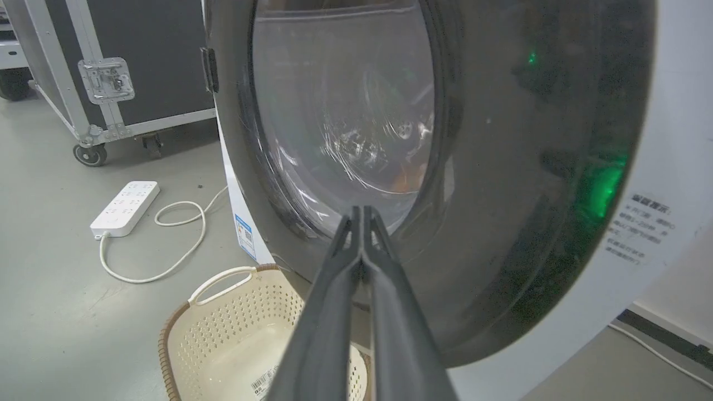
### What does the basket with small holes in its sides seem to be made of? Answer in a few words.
It looks like plastic.

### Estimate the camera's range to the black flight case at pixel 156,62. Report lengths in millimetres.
around 890 mm

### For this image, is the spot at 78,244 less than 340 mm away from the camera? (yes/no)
no

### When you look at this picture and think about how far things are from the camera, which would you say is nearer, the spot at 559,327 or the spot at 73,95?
the spot at 559,327

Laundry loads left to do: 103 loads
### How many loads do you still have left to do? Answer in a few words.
103 loads

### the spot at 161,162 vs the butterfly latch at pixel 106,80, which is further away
the spot at 161,162

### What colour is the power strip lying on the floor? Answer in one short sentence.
The power strip is white.

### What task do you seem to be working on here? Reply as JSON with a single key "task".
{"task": "doing laundry at a washing machine"}

